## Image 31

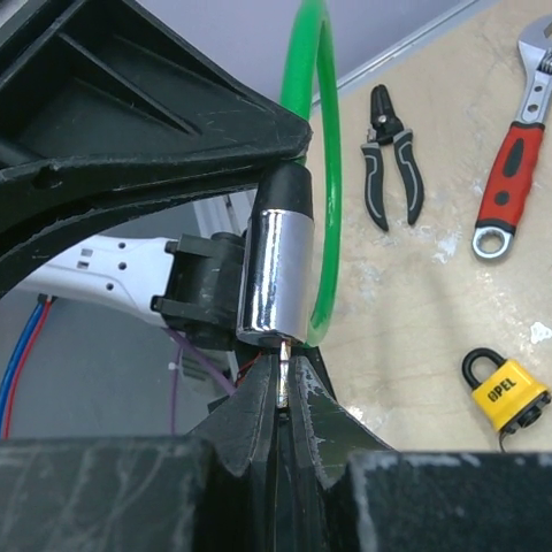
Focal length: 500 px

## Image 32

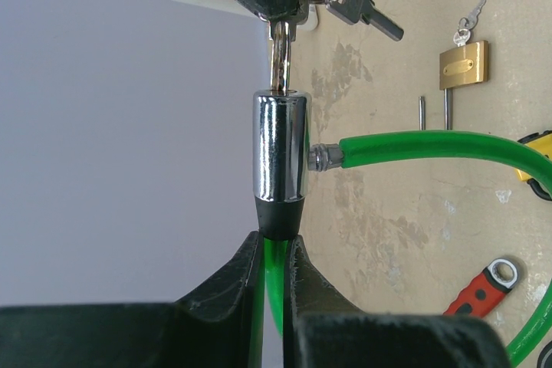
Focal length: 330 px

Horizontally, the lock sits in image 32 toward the right.
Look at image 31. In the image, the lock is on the right.
